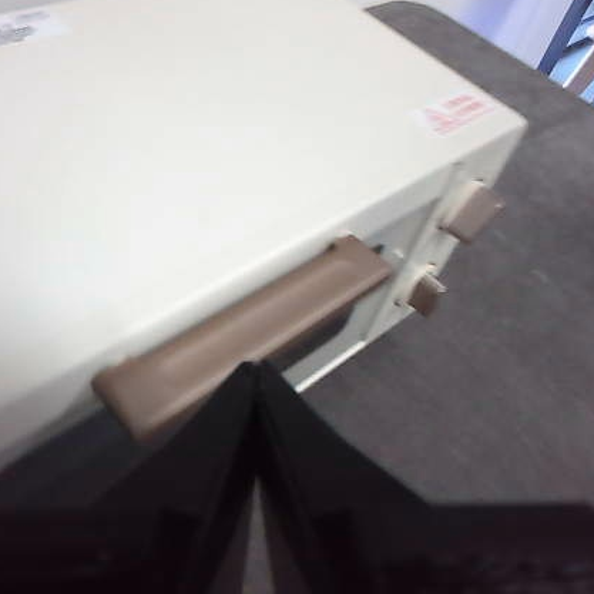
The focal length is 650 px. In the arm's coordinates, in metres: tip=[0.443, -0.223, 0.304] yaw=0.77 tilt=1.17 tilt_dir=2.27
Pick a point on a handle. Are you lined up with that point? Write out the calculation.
Handle: pixel (153, 388)
Going straight down, the gripper lands at: (216, 562)
Error right in the picture ≈ -0.023 m
Error up in the picture ≈ 0.060 m
Picture right, in the arm's axes = (cos(yaw), sin(yaw)) = (cos(0.77), sin(0.77)) = (0.718, 0.696)
Picture up, in the arm's axes = (-sin(yaw), cos(yaw)) = (-0.696, 0.718)
Move = error right × picture right + error up × picture up = -0.023 × (0.718, 0.696) + 0.060 × (-0.696, 0.718) = (-0.058, 0.027) m
Target = tip + move = (0.443, -0.223) + (-0.058, 0.027) = (0.385, -0.196) m
Length of the move = √((-0.058)² + 0.027²) = 0.064 m
Lined up (within 0.02 m)? 0.064 ≥ 0.02, so no
